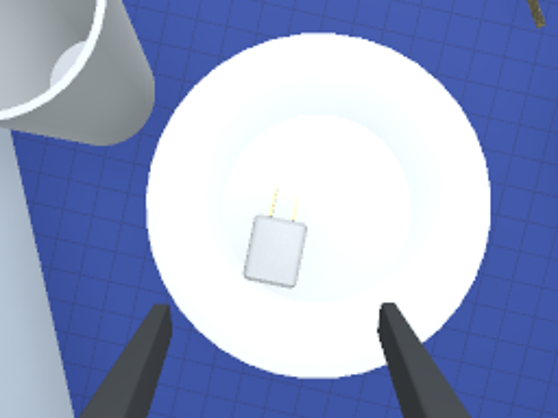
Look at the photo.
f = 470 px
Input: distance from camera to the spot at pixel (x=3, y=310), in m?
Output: 0.230 m.
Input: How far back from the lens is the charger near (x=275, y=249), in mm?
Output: 253 mm.
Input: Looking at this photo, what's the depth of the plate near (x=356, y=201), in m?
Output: 0.271 m.
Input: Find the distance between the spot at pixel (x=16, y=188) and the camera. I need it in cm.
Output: 27.1 cm.
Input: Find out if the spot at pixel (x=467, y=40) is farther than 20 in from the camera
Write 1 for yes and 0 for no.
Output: 0
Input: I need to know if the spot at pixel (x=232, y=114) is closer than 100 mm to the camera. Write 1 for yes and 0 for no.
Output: 0
